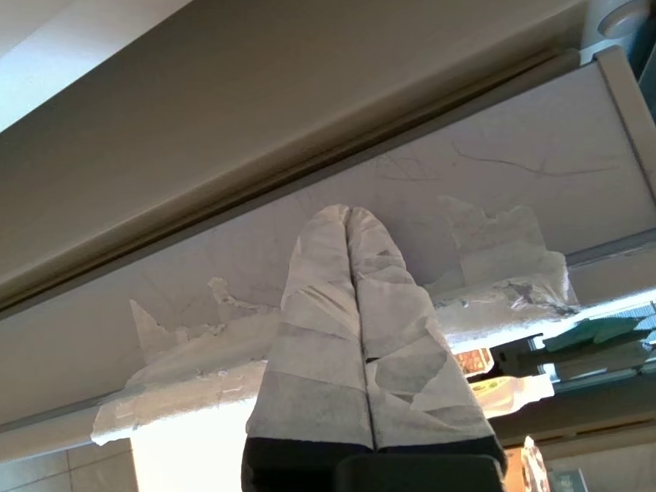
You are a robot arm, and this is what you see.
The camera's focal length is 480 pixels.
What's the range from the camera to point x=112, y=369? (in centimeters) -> Roughly 20.6 cm.
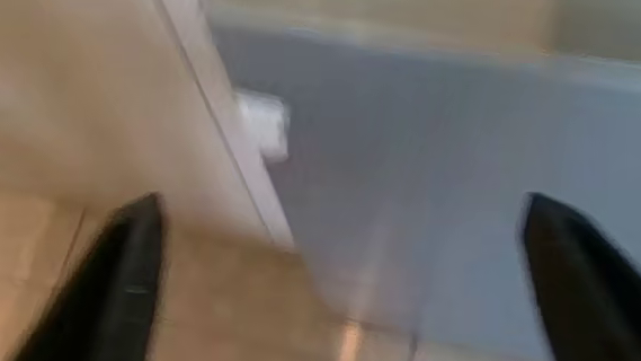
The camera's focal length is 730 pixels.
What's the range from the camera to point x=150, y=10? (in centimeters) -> Roughly 65.0 cm.
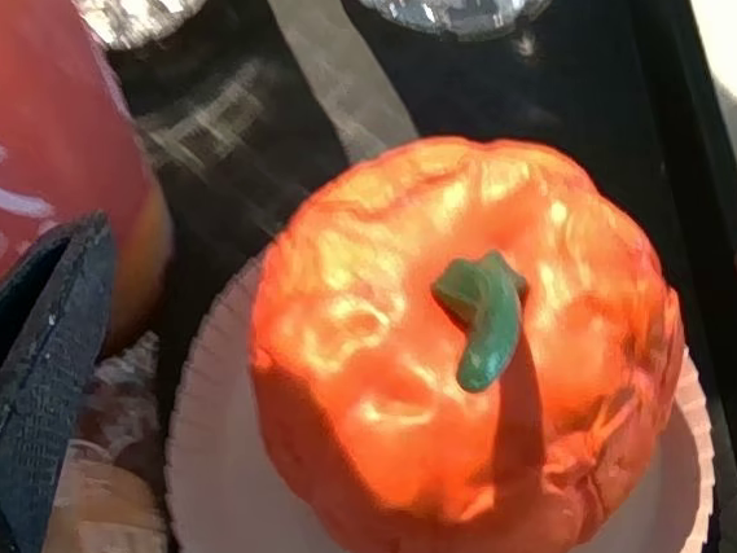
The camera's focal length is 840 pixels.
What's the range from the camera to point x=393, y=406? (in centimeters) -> Roughly 12.8 cm.
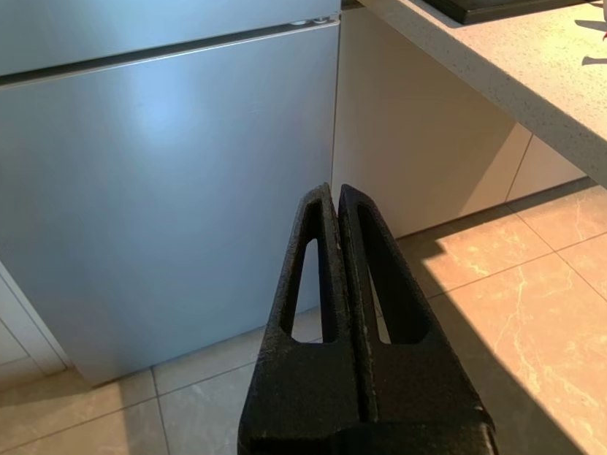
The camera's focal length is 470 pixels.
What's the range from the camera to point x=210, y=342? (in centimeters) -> Roughly 120.5 cm.
